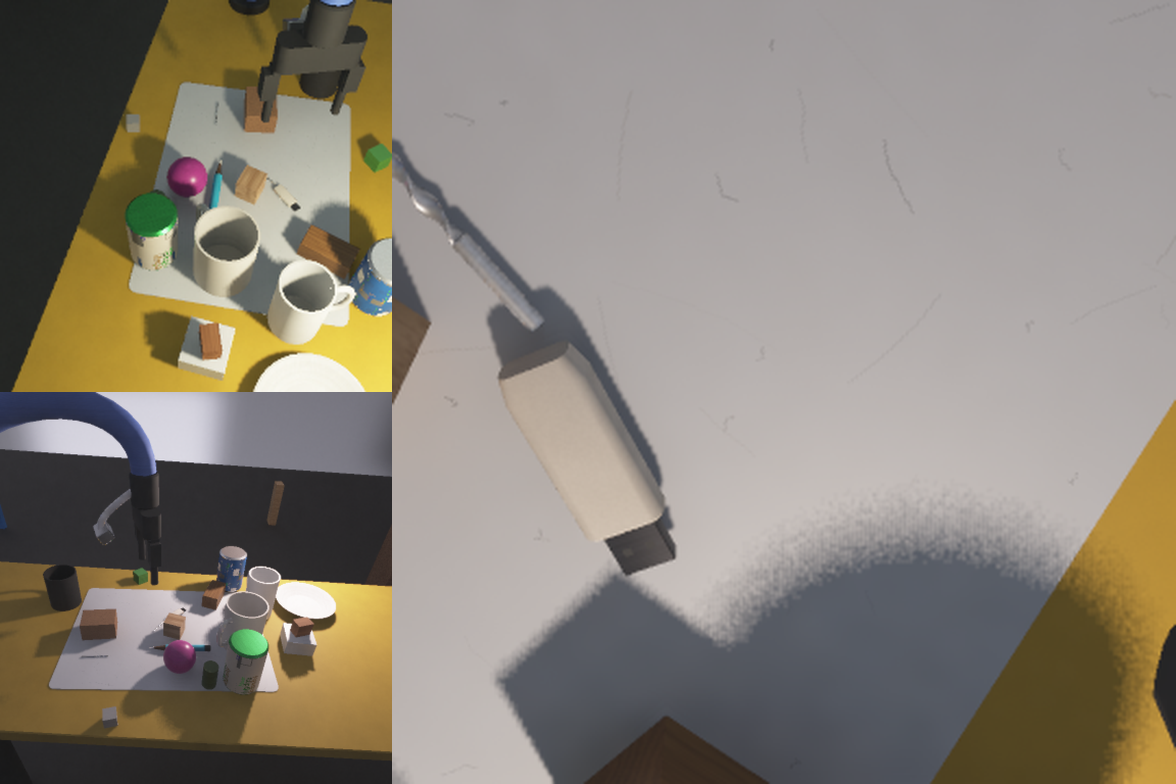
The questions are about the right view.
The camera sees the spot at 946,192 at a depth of 23 centimeters.
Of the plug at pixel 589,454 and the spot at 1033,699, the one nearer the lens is the plug at pixel 589,454.
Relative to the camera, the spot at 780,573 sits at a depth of 28 centimeters.
